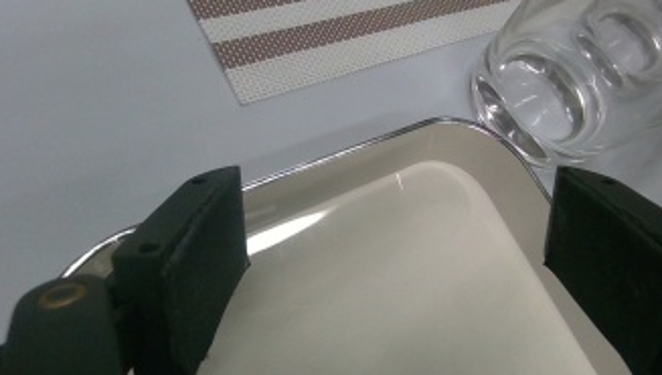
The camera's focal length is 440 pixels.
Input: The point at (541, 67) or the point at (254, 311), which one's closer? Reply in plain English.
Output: The point at (254, 311) is closer to the camera.
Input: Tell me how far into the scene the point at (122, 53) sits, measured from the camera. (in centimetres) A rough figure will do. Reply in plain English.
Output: Around 15 centimetres.
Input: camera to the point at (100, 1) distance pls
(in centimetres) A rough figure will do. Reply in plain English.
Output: It's 15 centimetres away.
